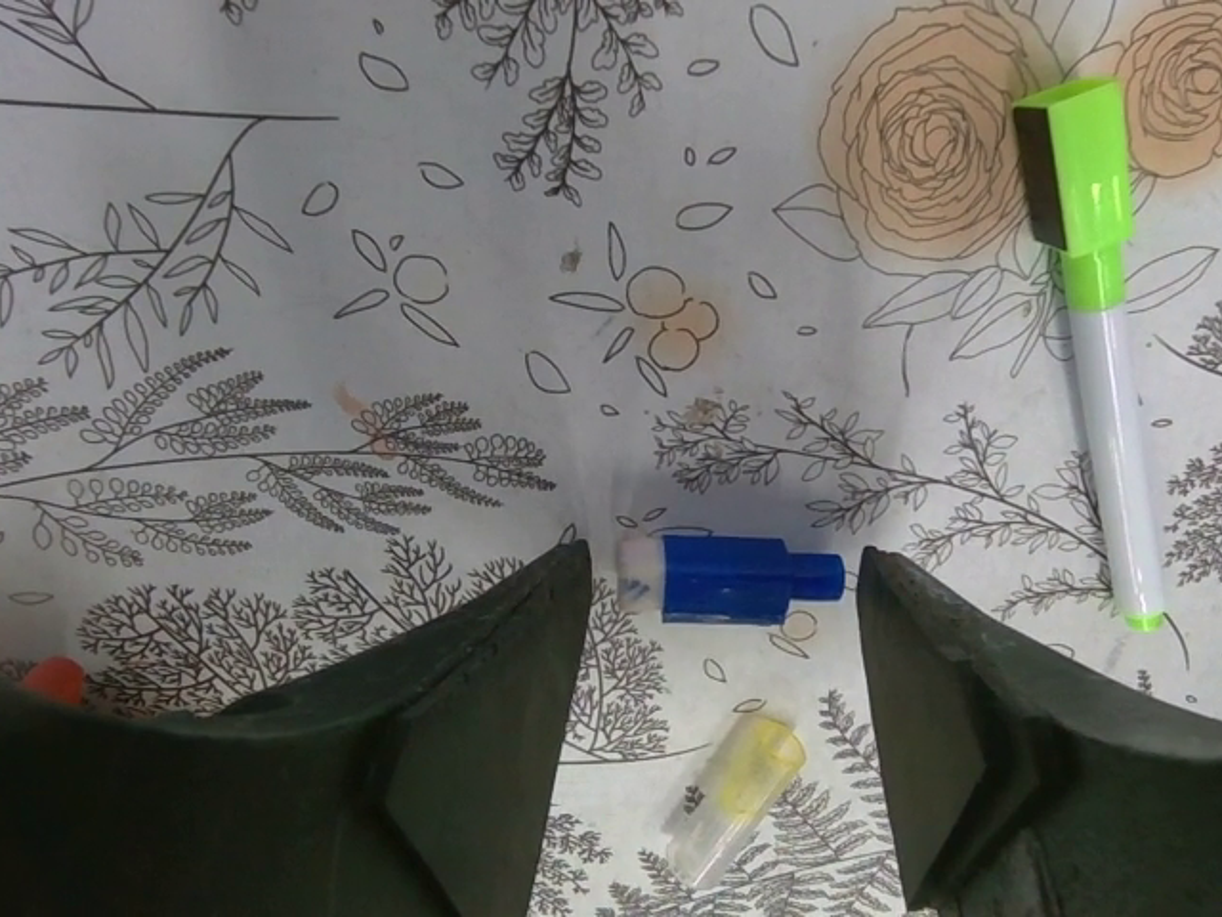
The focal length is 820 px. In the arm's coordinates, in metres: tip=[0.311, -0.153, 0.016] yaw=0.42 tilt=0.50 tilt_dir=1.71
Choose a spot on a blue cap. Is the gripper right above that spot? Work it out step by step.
Blue cap: at (732, 577)
Going straight down, the gripper lands at: (715, 570)
Offset right in the picture ≈ 0.003 m
Offset up in the picture ≈ 0.000 m
Picture right, in the arm's axes = (cos(yaw), sin(yaw)) = (cos(0.42), sin(0.42)) = (0.913, 0.408)
Picture up, in the arm's axes = (-sin(yaw), cos(yaw)) = (-0.408, 0.913)
Move = offset right × picture right + offset up × picture up = 0.003 × (0.913, 0.408) + 0.000 × (-0.408, 0.913) = (0.003, 0.001) m
Target = tip + move = (0.311, -0.153) + (0.003, 0.001) = (0.314, -0.152) m
Length of the move = √(0.003² + 0.001²) = 0.003 m
Lined up (within 0.02 m)? 0.003 < 0.02, so yes
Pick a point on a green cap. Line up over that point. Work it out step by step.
Green cap: at (1070, 119)
Going straight down, the gripper lands at: (715, 570)
Offset right in the picture ≈ 0.051 m
Offset up in the picture ≈ 0.076 m
Picture right, in the arm's axes = (cos(yaw), sin(yaw)) = (cos(0.42), sin(0.42)) = (0.913, 0.408)
Picture up, in the arm's axes = (-sin(yaw), cos(yaw)) = (-0.408, 0.913)
Move = offset right × picture right + offset up × picture up = 0.051 × (0.913, 0.408) + 0.076 × (-0.408, 0.913) = (0.016, 0.090) m
Target = tip + move = (0.311, -0.153) + (0.016, 0.090) = (0.327, -0.063) m
Length of the move = √(0.016² + 0.090²) = 0.091 m
Lined up before the move (within 0.02 m)? 0.091 ≥ 0.02, so no
